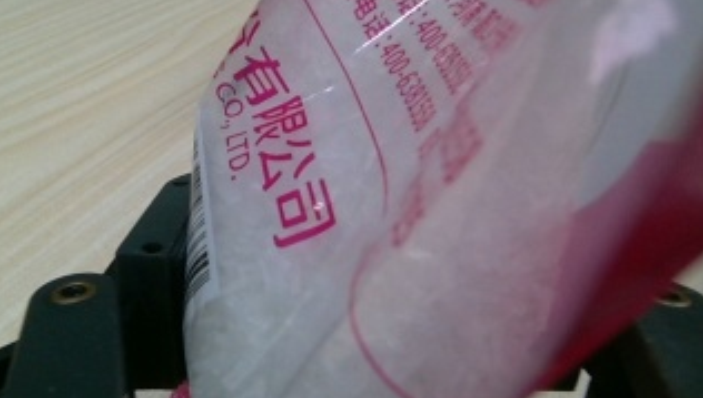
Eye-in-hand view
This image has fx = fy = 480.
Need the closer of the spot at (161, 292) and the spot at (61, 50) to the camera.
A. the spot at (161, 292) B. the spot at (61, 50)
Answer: A
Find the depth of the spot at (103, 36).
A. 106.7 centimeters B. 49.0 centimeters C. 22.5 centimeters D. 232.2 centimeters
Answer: C
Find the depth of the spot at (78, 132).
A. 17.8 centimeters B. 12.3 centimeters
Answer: A
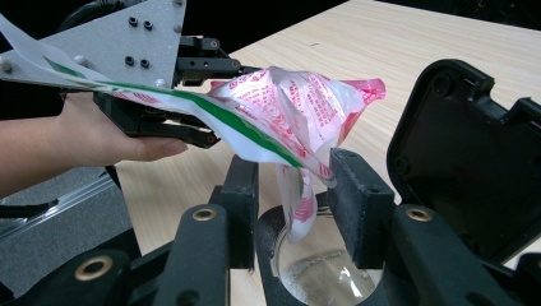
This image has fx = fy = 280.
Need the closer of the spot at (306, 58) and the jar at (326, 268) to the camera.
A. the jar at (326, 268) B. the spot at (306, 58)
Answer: A
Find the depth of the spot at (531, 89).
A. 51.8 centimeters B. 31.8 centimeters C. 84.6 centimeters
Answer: B
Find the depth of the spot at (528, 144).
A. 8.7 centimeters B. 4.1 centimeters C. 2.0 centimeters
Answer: A
